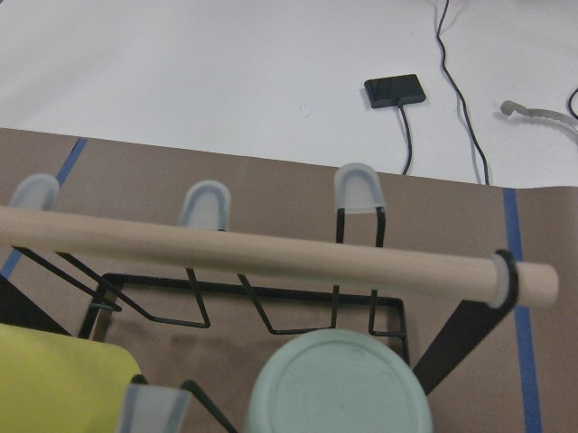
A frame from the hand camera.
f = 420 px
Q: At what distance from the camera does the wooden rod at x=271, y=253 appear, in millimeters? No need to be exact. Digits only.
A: 131
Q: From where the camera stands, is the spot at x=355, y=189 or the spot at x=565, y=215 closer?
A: spot at x=355, y=189
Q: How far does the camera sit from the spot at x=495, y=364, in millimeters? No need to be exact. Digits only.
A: 286
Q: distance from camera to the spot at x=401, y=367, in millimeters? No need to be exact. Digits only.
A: 138
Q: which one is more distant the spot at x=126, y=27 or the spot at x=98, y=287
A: spot at x=126, y=27
